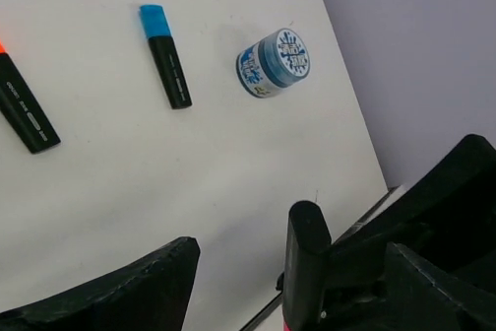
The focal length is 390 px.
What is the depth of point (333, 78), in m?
0.660
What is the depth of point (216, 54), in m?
0.463
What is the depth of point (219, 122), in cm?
45.0
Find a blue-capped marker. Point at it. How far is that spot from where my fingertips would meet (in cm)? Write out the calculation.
Where the fingertips would meet: at (288, 249), depth ≈ 14.9 cm
Blue-capped marker: at (152, 14), depth ≈ 38.6 cm
Forward = object depth - fingertip depth = 38.6 - 14.9 = 23.7 cm
Right of the fingertips ≈ -14.7 cm
Down from the fingertips ≈ -20.9 cm
Distance = sqrt(forward^2 + right^2 + down^2) = sqrt(23.7^2 + (-14.7)^2 + (-20.9)^2) = 34.9 cm
